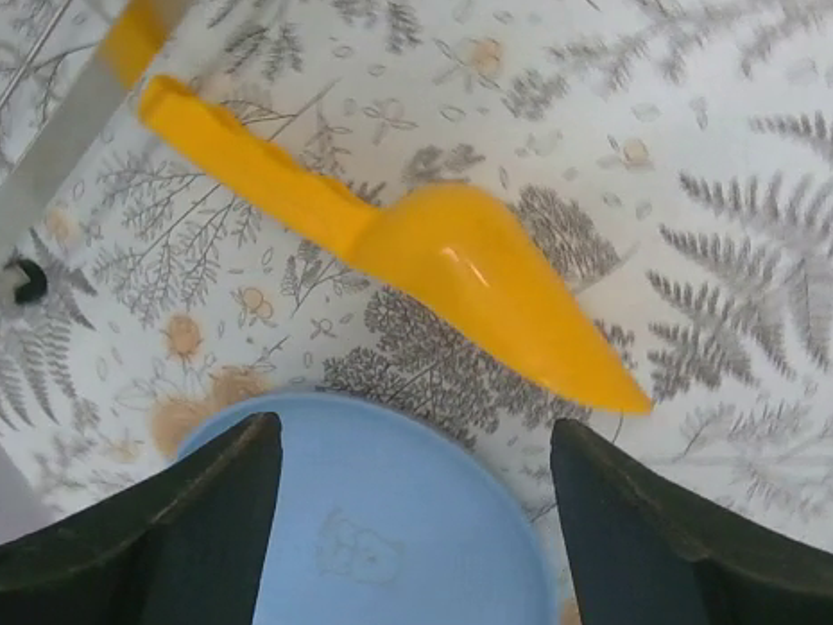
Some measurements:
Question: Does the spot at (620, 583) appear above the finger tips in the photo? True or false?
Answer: False.

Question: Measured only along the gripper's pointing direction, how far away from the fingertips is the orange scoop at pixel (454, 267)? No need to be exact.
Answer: About 9 centimeters.

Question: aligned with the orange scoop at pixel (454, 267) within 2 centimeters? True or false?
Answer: false

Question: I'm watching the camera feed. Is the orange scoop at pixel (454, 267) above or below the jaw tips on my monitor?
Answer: Above.

